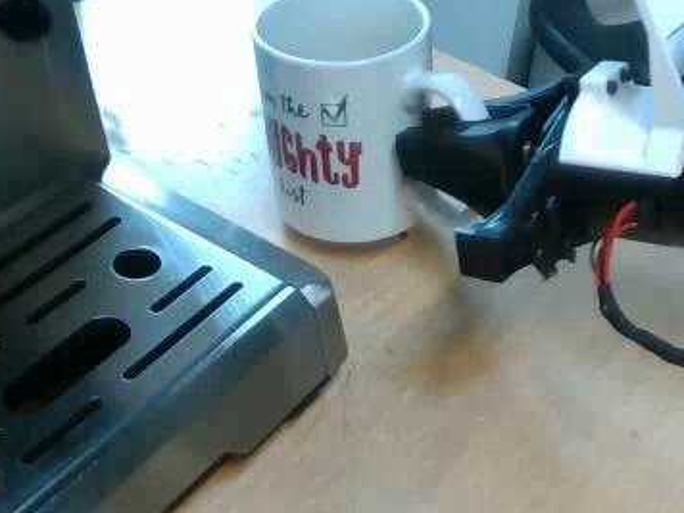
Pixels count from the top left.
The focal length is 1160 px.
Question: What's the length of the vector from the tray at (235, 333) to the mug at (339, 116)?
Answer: Roughly 116 mm

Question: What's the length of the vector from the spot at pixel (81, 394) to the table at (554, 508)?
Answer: Roughly 191 mm

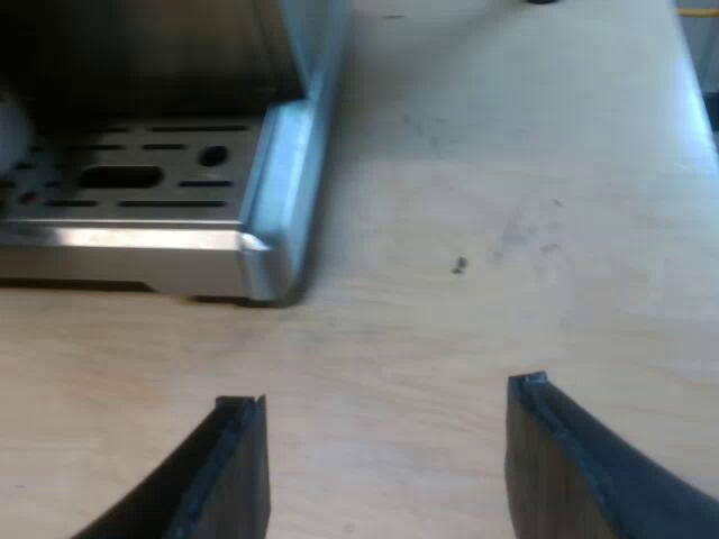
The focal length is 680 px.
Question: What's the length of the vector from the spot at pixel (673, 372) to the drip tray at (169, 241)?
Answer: Roughly 282 mm

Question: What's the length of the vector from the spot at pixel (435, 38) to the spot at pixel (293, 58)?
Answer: Roughly 172 mm

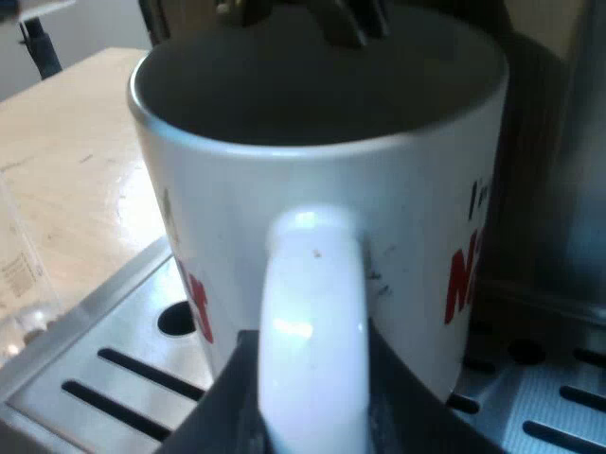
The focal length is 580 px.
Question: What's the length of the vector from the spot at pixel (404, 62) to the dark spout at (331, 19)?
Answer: Roughly 25 mm

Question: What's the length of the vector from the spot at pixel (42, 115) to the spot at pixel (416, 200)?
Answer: Roughly 501 mm

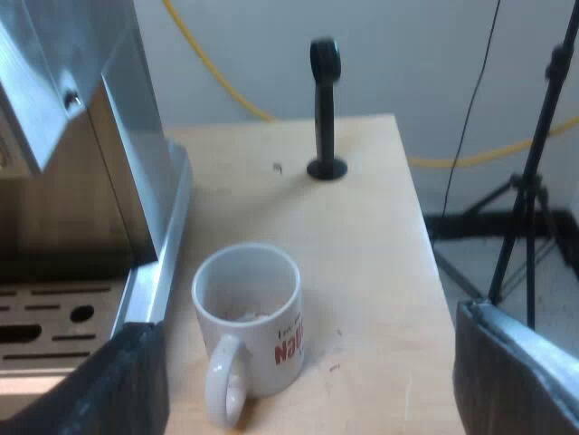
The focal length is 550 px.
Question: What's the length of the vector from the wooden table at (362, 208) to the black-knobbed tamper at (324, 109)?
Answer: Roughly 118 mm

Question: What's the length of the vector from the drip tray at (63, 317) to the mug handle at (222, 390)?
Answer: Roughly 160 mm

